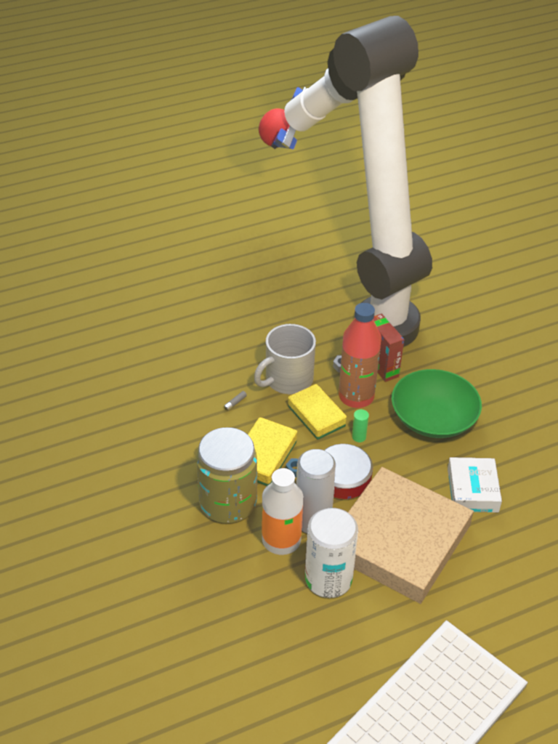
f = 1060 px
measured depth of the can at <330, 552> (feet) = 4.5
the box at <406, 533> distance from lens (feet) = 4.9
distance from camera to the bottle at <282, 514> (feet) = 4.7
pixel <76, 514> distance from viewpoint (feet) = 5.1
the cylinder at <360, 426> or pixel <85, 183> in front = cylinder at <360, 426>
depth reading for pixel <270, 541> (feet) = 4.9
